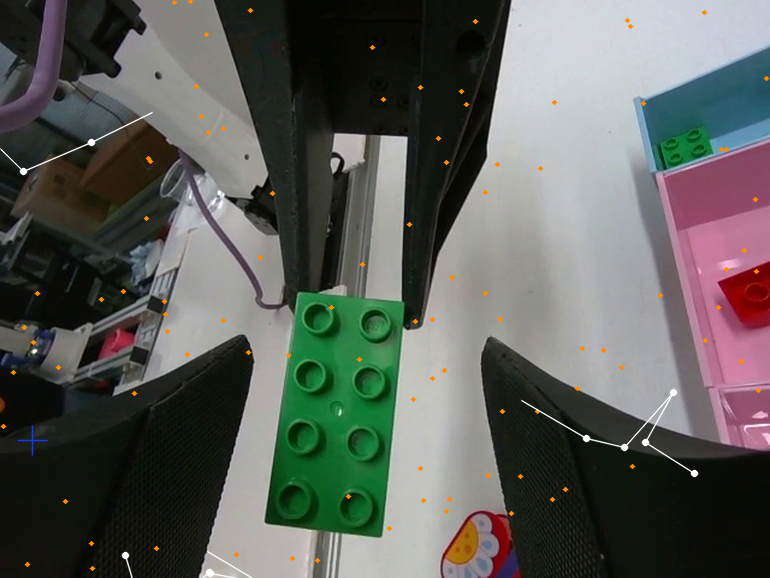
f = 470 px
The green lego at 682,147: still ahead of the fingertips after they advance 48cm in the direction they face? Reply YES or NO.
NO
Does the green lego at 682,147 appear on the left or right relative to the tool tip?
Right
